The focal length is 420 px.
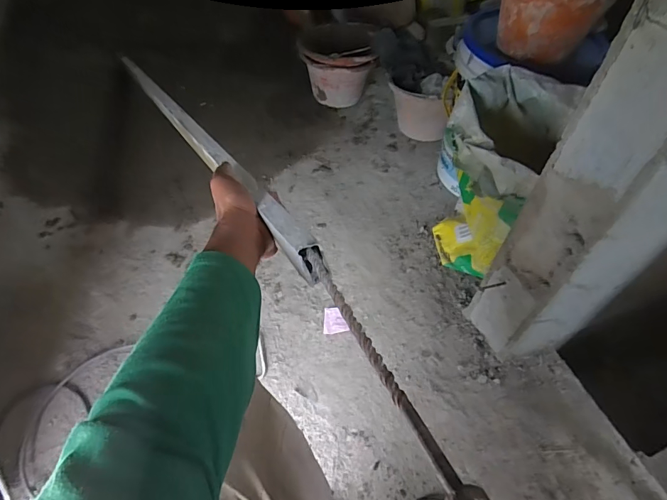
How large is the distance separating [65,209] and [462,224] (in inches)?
38.98

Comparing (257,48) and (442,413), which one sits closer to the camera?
(442,413)

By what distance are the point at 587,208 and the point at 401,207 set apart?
0.588 metres

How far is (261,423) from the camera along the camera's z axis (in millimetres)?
363

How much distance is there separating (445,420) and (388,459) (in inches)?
4.83

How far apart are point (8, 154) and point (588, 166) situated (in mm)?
1443

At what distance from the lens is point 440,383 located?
80.9 centimetres

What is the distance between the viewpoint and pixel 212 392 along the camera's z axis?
305 mm

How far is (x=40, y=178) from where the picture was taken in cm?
116.0

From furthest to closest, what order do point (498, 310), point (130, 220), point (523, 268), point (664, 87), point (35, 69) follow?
point (35, 69) → point (130, 220) → point (498, 310) → point (523, 268) → point (664, 87)

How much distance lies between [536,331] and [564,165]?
1.191 ft

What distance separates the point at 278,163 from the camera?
1.189 metres

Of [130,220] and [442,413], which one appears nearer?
[442,413]

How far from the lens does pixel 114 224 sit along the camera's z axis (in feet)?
3.441

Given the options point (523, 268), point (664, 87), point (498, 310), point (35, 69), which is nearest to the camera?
point (664, 87)

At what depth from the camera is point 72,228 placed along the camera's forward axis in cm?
104.6

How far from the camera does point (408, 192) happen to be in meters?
1.143

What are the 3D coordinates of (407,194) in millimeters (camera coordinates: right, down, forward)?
(201, -152, 1137)

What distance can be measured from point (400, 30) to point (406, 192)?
44.8cm

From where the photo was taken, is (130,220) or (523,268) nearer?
(523,268)

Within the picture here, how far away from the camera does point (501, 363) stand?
822 mm

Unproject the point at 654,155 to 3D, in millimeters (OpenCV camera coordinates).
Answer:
(343, -101, 446)

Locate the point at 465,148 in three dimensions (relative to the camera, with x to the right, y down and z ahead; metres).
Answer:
(0.236, -0.182, 0.745)
